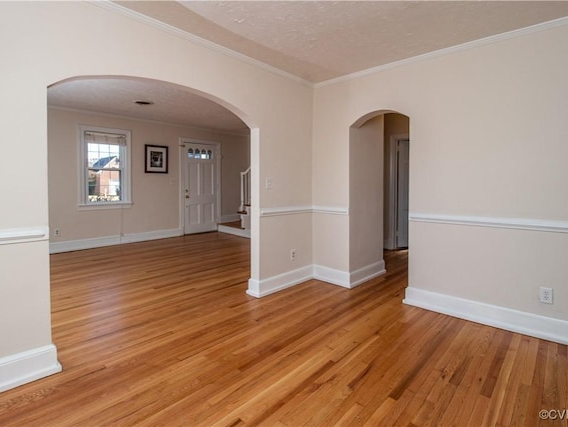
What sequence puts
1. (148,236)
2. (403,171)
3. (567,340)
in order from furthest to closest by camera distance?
1. (148,236)
2. (403,171)
3. (567,340)

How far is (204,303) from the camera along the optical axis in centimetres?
333

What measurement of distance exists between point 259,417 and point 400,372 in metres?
0.98

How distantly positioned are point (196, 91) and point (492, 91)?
8.40ft

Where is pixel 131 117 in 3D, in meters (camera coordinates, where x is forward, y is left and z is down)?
(6.37, 2.94, -1.85)

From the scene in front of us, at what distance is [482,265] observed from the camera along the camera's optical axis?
2.95 meters

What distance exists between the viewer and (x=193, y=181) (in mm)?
7619

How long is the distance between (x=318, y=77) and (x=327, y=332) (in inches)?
110

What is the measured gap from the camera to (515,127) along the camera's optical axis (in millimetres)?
2743

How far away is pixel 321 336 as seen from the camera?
264 cm

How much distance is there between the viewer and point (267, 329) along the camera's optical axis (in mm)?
2759

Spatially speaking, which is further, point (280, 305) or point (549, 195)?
point (280, 305)

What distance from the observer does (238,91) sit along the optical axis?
323cm

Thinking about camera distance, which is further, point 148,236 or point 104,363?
point 148,236

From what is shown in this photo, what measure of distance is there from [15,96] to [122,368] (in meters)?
1.77

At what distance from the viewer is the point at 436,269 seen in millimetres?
3232

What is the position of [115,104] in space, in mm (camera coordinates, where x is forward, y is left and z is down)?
(5355, 2730, -1761)

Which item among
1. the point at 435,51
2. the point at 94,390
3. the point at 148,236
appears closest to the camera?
the point at 94,390

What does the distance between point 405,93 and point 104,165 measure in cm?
543

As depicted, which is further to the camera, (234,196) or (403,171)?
(234,196)

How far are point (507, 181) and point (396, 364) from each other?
1.80 meters

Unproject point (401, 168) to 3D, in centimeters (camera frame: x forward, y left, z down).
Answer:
(579, -205, -78)

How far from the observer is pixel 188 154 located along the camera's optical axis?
7.46 metres
